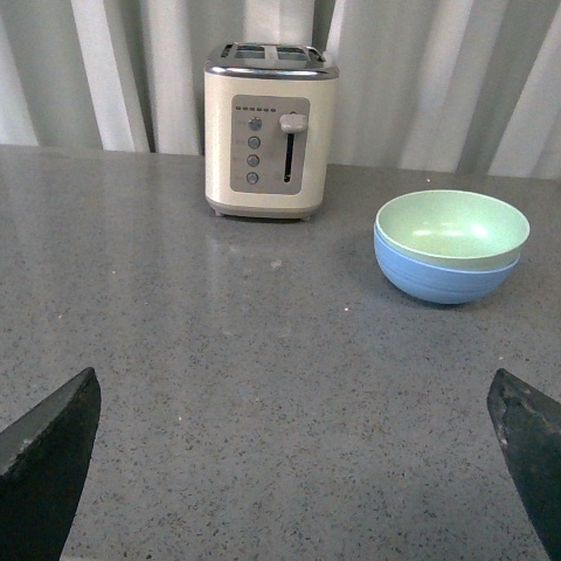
Query: How far away does the blue bowl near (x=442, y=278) sit from the point where this was shot, in centimeters?
Result: Around 40.8 cm.
Query: left or right for the blue bowl
Result: Right, no doubt.
